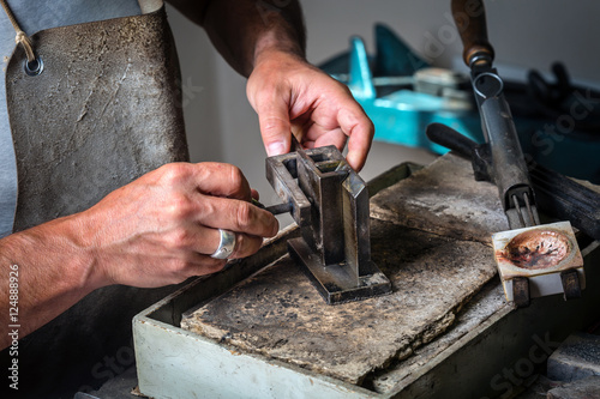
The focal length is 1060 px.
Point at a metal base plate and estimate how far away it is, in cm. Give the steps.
Position in the image: (337, 277)
Opposite edges: (289, 254), (388, 292)
Apparent span = sqrt((388 - 289)^2 + (292 - 254)^2) = 106 px
True span ≈ 8.0 cm
Distance from the camera = focal length * true span / apparent span = 1060 * 8.0 / 106 = 80.0 cm
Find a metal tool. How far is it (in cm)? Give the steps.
Position in the image: (328, 222)
Opposite edges: (294, 138), (359, 298)
Apparent span = sqrt((359 - 294)^2 + (298 - 138)^2) = 173 px
True span ≈ 13.1 cm
Distance from the camera = focal length * true span / apparent span = 1060 * 13.1 / 173 = 80.3 cm
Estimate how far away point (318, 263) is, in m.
0.823
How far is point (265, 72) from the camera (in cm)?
95.9
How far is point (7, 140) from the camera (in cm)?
85.1
